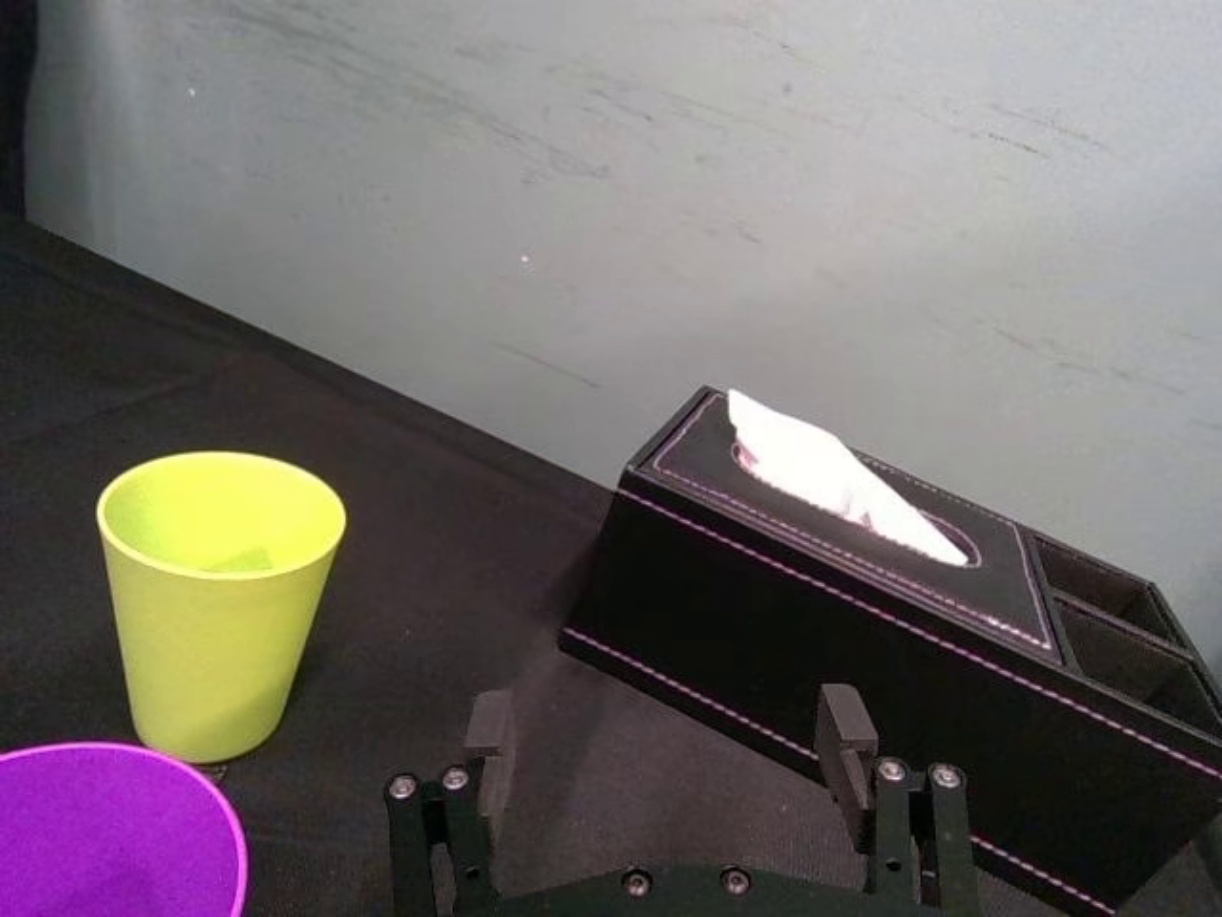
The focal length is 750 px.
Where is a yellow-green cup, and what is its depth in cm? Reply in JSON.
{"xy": [218, 539], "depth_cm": 24.7}
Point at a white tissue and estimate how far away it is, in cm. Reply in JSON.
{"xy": [795, 457], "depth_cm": 32.1}
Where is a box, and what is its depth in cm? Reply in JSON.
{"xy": [1033, 667], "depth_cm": 25.6}
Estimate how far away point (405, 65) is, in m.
0.678
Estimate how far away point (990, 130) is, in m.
0.552
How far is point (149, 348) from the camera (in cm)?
44.0
